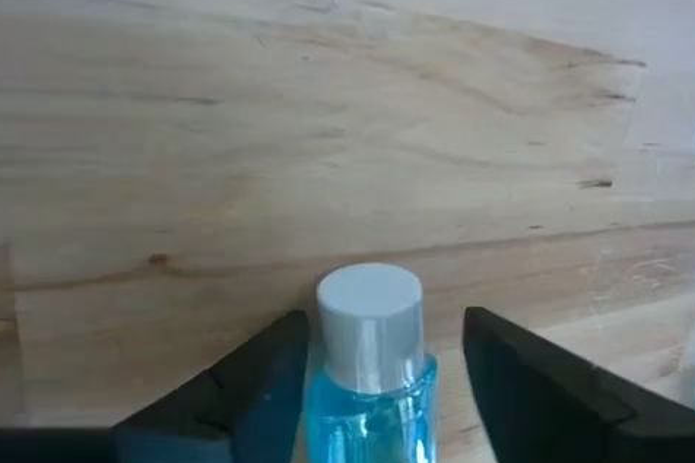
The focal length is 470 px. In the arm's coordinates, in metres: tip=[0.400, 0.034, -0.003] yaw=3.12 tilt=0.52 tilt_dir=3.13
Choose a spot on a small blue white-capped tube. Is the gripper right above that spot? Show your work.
Small blue white-capped tube: at (368, 384)
Where the gripper would land: (388, 317)
Gap right in the image ≈ -0.012 m
Gap up in the image ≈ -0.007 m
Image right, in the arm's axes = (cos(yaw), sin(yaw)) = (cos(3.12), sin(3.12)) = (-1.000, 0.022)
Image up, in the arm's axes = (-sin(yaw), cos(yaw)) = (-0.022, -1.000)
Move = gap right × image right + gap up × image up = -0.012 × (-1.000, 0.022) + (-0.007) × (-0.022, -1.000) = (0.012, 0.007) m
Goal = tip + move = (0.400, 0.034) + (0.012, 0.007) = (0.412, 0.041) m
Length of the move = √(0.012² + 0.007²) = 0.014 m
Lined up (within 0.02 m)? 0.014 < 0.02, so yes
